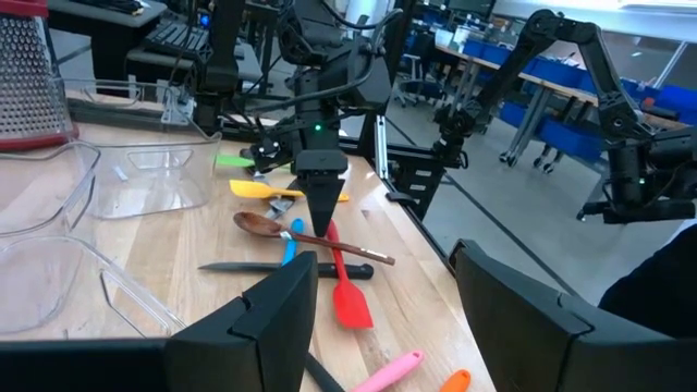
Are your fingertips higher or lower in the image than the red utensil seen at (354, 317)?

The fingertips are higher in the image.

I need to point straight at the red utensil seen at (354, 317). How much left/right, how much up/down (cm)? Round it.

To face the red utensil seen at (354, 317) head-on, the hand should translate 1cm to the left and 19cm down.

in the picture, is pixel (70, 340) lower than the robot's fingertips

Yes.

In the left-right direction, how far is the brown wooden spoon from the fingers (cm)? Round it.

Laterally, the brown wooden spoon lies away from the gripper tips by 14cm to the left.

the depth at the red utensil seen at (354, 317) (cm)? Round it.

The depth of the red utensil seen at (354, 317) is 37cm.

